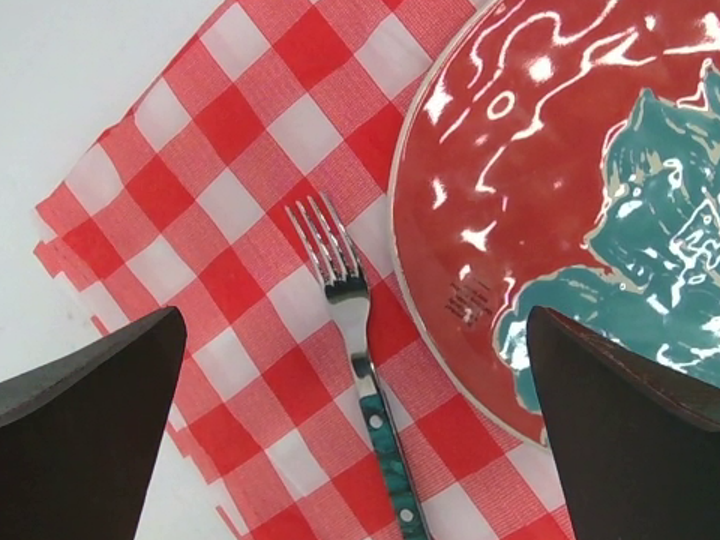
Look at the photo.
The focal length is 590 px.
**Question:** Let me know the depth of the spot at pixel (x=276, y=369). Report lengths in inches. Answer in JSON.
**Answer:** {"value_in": 12.1}

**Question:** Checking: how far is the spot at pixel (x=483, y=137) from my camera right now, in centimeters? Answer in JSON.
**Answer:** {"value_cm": 25.2}

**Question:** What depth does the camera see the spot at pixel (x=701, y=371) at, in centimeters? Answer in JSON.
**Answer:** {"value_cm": 23.1}

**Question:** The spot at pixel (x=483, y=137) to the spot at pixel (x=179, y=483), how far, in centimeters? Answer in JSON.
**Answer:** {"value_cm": 25.0}

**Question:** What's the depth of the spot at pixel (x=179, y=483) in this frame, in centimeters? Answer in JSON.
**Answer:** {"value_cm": 33.4}

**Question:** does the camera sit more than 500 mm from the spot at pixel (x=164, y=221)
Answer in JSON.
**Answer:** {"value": false}

